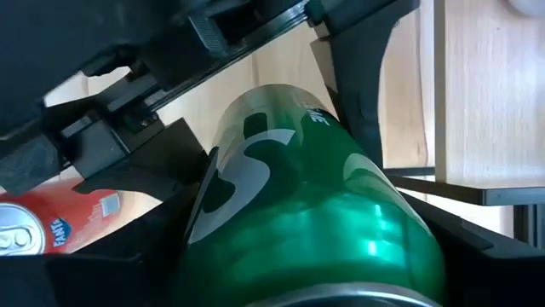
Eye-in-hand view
[INFO] gripper advance to level with the red can at (71, 216) (inches): 4
[INFO] delta to the silver can at (21, 228) (gripper frame) (inches): left by 7, down by 2, forward by 2
[INFO] lateral correction for the red can at (71, 216): left
[INFO] jaw tip to the green Sprite can at (309, 237) distance (inches): 2
